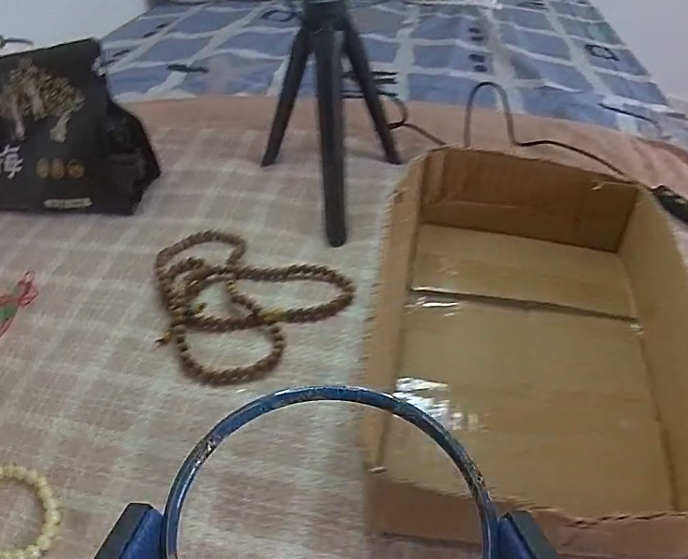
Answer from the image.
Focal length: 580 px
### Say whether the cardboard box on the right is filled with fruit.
No, it's empty

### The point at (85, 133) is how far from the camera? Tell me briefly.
41.2 cm or so.

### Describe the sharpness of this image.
The image is somewhat soft and grainy, with fine details slightly blurred.

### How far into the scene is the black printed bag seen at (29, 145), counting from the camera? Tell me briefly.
About 43.5 cm.

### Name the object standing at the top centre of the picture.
A black tripod

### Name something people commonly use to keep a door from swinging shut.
A doorstop

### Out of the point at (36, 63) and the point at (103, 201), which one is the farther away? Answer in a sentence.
That's the point at (103, 201).

